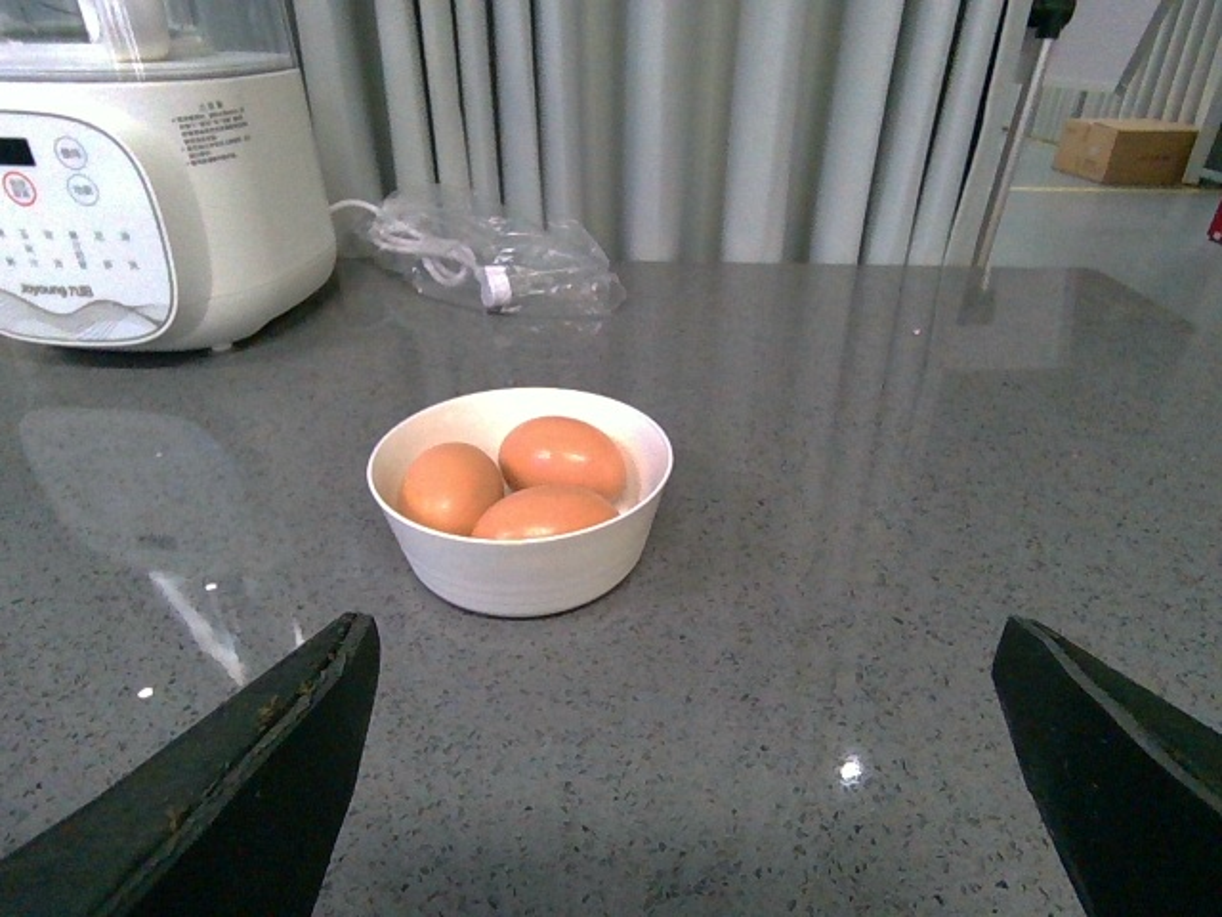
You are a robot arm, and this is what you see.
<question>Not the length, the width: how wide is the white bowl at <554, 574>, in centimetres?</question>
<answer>10.5 cm.</answer>
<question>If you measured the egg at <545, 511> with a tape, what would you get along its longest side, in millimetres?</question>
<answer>47 mm.</answer>
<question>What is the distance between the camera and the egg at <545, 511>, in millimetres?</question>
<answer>271 mm.</answer>
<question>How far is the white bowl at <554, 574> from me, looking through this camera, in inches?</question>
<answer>10.4 in.</answer>
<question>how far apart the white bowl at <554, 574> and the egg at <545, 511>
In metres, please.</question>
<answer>0.023 m.</answer>
